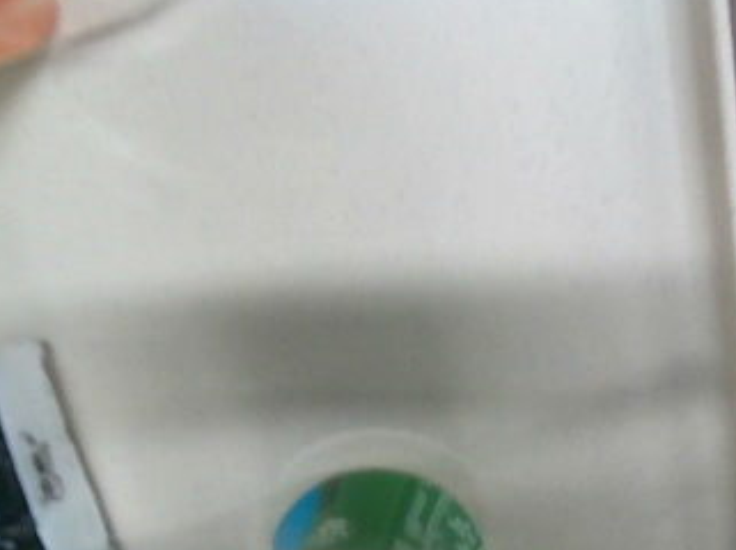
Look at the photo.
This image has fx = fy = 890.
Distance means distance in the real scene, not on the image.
The estimated distance from point (111, 404) to point (629, 166) is 12.7 centimeters.
Relative to the camera, point (503, 486) sits at a depth of 19.6 centimeters.
The vector from point (434, 115) to point (473, 97) has a length of 0.9 centimeters.
The z-distance from the camera to point (473, 97) is 18.6 centimeters.
The camera is separated from point (111, 404) by 20.8 centimeters.
Point (147, 420) has a depth from the camera of 20.7 centimeters.
Point (434, 115) lies at roughly 18.8 centimeters from the camera.
